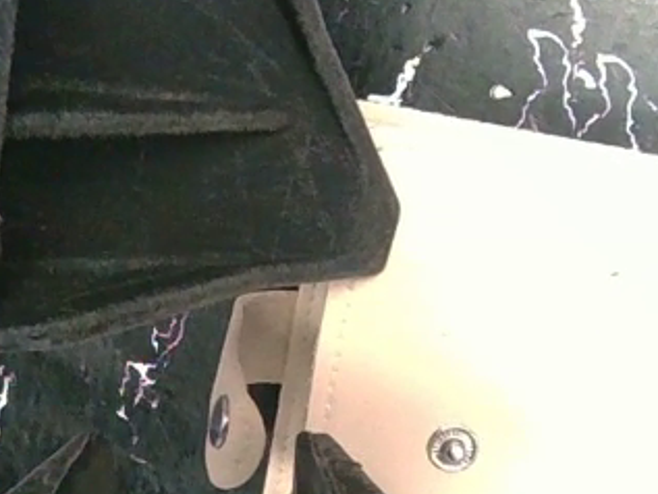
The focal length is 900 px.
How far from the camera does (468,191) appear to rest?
0.156 metres

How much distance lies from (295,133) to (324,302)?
52mm

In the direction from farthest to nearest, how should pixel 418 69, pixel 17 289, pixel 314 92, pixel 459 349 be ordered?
pixel 418 69 > pixel 459 349 > pixel 314 92 > pixel 17 289

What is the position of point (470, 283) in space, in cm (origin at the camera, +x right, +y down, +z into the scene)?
(2.3, 0.7, 15.6)

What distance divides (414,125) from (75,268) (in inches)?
3.27

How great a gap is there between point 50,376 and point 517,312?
0.120 metres

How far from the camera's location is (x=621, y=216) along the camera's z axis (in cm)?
15.2

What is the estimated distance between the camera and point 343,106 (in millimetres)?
125

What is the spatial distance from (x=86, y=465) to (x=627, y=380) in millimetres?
91

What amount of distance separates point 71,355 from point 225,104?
0.122 meters

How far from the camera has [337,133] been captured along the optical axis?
0.127m

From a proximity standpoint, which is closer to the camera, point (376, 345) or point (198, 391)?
point (376, 345)

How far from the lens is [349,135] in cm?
12.8

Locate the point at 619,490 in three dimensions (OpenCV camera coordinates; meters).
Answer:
(0.051, 0.043, 0.159)

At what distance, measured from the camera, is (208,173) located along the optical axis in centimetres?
11.4

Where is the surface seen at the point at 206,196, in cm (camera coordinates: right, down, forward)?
(-1.6, -0.6, 11.5)

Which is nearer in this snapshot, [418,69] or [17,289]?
[17,289]

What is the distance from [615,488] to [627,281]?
0.123 ft

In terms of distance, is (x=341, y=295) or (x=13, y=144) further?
(x=341, y=295)

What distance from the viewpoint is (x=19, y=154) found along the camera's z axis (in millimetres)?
96

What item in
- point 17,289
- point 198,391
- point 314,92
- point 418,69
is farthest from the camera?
point 198,391

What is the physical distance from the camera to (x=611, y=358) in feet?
0.506

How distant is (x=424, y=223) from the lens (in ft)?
0.518
